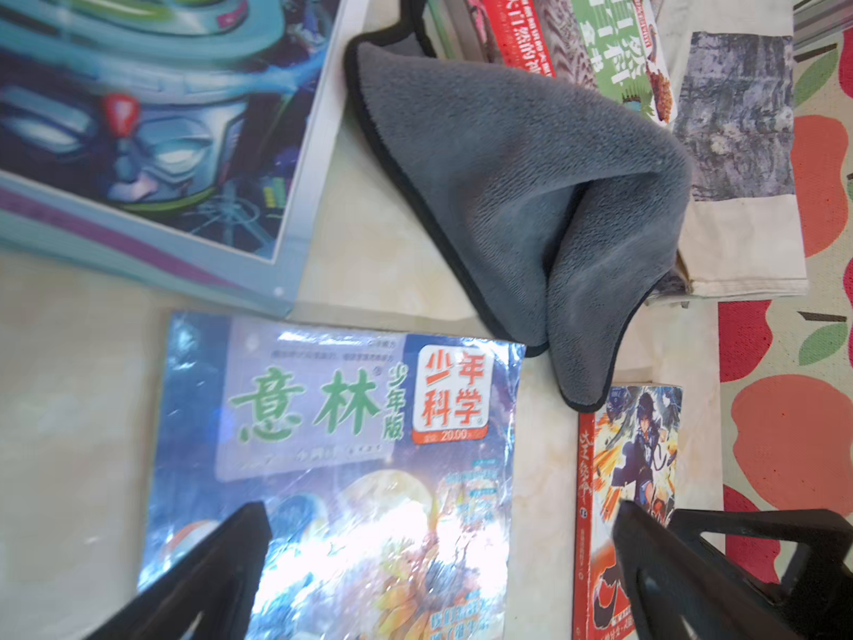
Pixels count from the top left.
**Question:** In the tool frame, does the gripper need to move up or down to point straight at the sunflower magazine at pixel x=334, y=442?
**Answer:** down

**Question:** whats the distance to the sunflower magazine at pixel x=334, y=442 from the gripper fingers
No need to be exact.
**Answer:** about 10 centimetres

